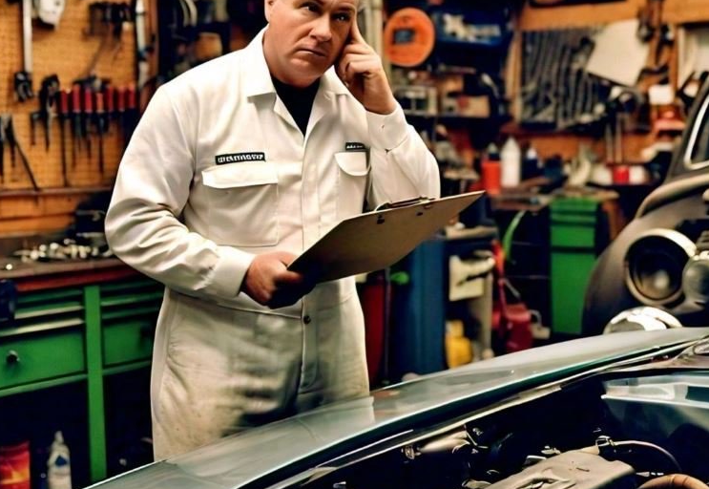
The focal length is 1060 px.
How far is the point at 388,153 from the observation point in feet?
6.96

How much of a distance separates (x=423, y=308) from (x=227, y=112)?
2884 mm

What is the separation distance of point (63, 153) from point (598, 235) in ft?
10.6

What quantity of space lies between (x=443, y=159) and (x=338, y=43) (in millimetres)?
3394

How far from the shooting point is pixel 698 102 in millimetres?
3870

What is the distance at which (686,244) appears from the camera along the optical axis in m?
3.41

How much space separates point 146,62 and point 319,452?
3.24m

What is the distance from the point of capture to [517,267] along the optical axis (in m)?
6.36

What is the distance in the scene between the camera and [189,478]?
1.36m

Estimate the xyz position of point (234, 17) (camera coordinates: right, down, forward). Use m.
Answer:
(-0.51, -0.96, 4.46)

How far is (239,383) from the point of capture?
2012mm

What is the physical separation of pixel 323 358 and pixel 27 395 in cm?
214

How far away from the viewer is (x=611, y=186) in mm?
6388

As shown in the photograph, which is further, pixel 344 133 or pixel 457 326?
pixel 457 326

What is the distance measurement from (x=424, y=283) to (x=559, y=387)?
2.97 metres

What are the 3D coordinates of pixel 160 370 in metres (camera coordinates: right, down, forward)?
(-0.38, 0.25, 2.08)

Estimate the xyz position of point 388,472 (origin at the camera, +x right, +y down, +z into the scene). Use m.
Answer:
(0.05, 0.33, 1.56)

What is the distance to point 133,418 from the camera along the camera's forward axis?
13.9 ft

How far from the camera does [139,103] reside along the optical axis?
4.31 meters

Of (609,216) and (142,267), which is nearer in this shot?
(142,267)

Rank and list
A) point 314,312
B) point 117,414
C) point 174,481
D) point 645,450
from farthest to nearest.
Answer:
point 117,414, point 314,312, point 645,450, point 174,481

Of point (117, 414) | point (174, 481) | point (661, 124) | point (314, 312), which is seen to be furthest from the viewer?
point (661, 124)

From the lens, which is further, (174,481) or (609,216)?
(609,216)
